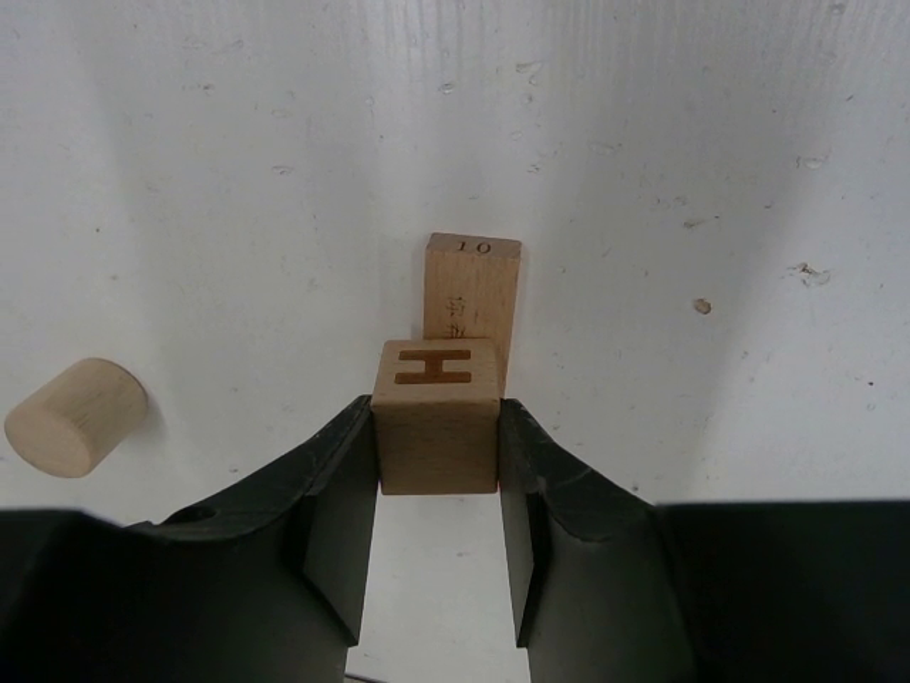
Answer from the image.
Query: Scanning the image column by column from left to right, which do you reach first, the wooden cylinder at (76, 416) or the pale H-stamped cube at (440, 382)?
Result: the wooden cylinder
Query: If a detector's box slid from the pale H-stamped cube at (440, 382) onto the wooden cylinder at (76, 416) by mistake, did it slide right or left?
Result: left
